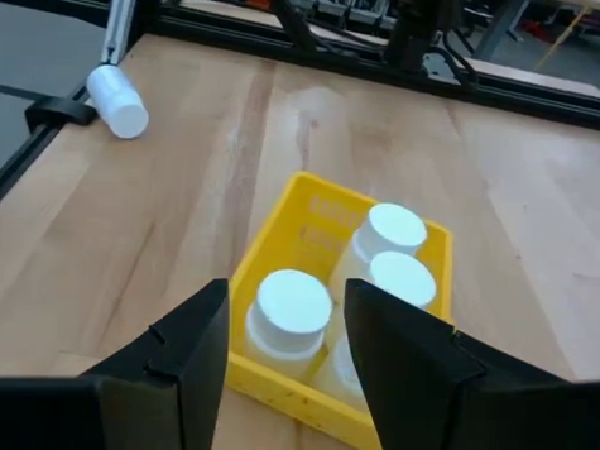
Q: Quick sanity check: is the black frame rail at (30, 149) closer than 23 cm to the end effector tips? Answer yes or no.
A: no
